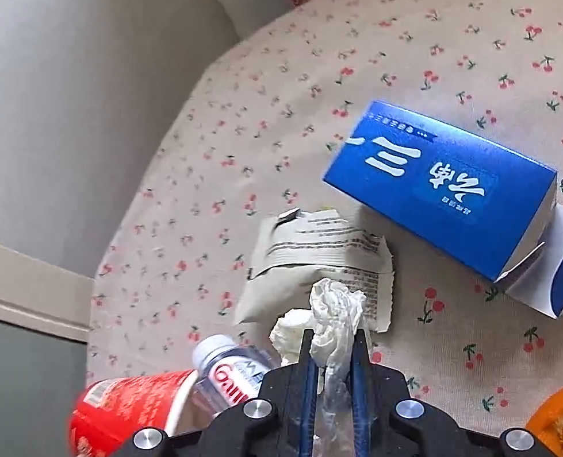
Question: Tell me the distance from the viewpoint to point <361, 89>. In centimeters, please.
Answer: 25.6 centimeters

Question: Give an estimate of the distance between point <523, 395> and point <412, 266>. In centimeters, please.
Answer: 9.1 centimeters

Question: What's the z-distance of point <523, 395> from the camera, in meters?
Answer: 0.120 meters

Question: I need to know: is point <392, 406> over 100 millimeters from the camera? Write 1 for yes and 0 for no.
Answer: 0

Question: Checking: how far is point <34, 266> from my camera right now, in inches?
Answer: 14.3 inches

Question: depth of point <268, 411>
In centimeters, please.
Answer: 7.6 centimeters

